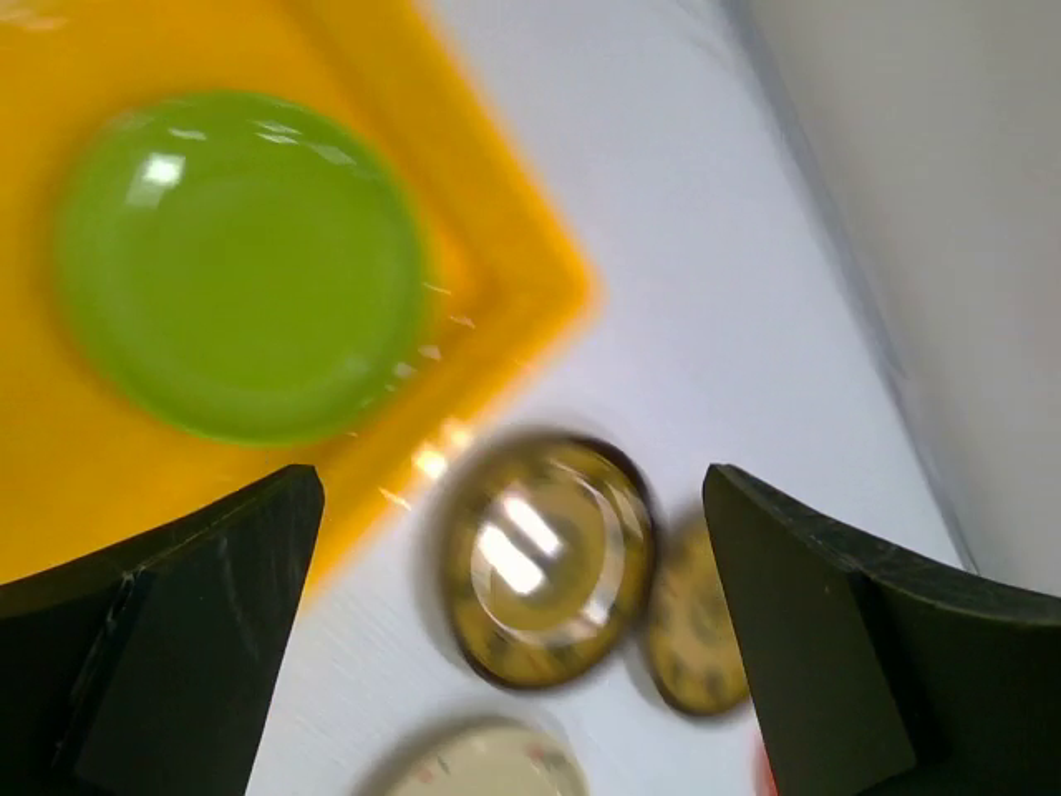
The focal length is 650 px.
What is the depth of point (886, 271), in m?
0.53
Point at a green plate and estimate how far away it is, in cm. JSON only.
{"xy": [237, 244], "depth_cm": 27.8}
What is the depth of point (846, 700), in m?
0.09
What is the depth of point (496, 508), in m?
0.36
